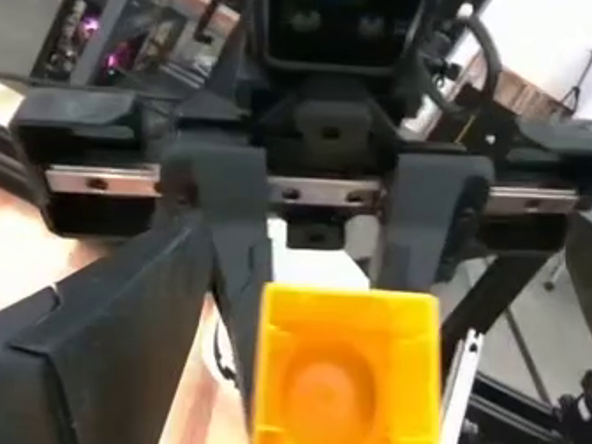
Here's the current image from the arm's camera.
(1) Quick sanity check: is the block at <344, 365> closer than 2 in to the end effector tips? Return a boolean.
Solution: true
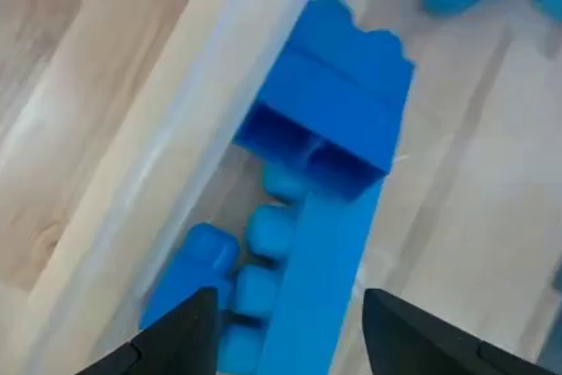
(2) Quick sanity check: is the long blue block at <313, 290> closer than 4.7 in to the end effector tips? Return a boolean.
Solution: true
